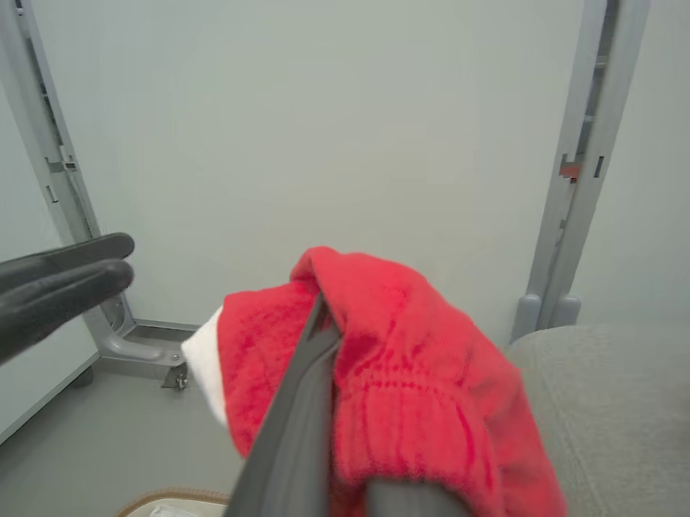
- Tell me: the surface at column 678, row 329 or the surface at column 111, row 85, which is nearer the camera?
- The surface at column 678, row 329
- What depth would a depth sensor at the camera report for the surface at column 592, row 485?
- Roughly 27.0 cm
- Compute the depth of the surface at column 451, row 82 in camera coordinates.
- Roughly 56.8 cm
